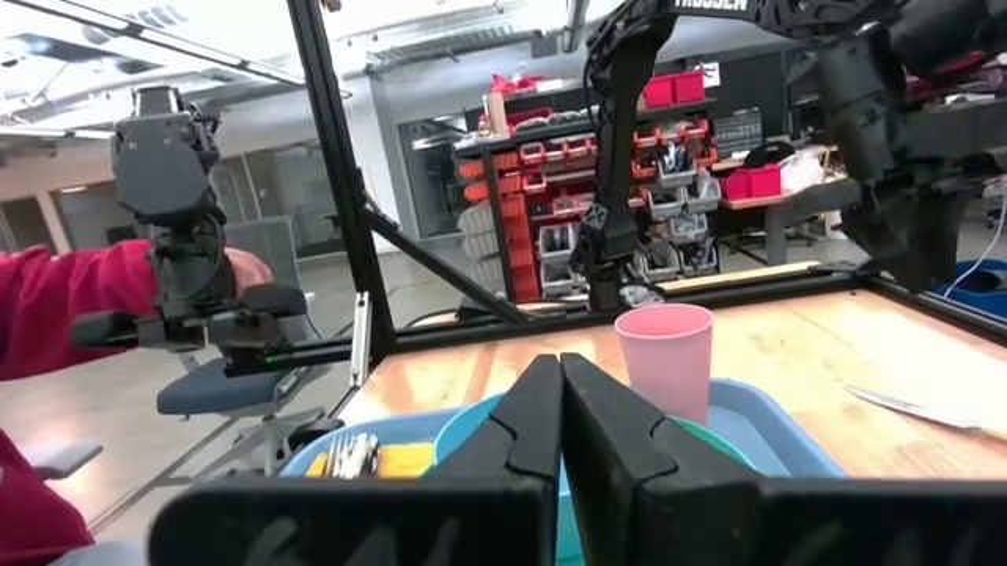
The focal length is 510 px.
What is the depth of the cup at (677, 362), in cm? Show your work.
Actual span ≈ 6.8 cm
Edges: (624, 360), (709, 364)
Span in pixels = √((709 − 624)² + (364 − 360)²) = 85 px
Distance from the camera = focal length × actual span / span in pixels = 510 × 6.8 / 85 = 40.8 cm
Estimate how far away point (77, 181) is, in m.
4.646
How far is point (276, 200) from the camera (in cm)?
478.0
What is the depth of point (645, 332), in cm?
46.4
